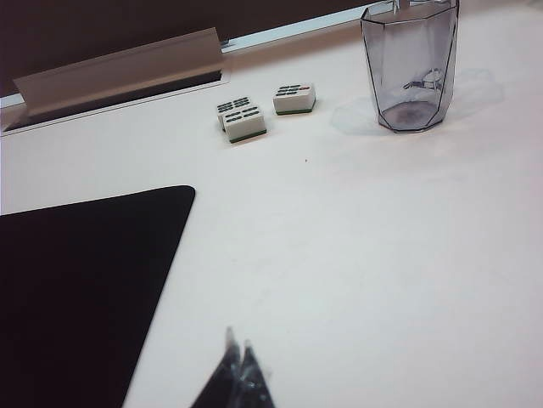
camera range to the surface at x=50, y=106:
69.0cm.
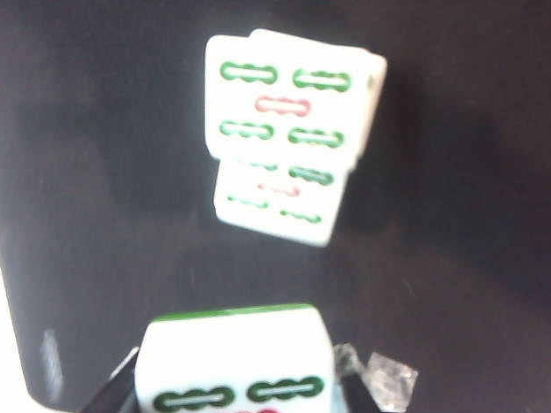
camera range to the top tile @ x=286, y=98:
11.5cm.
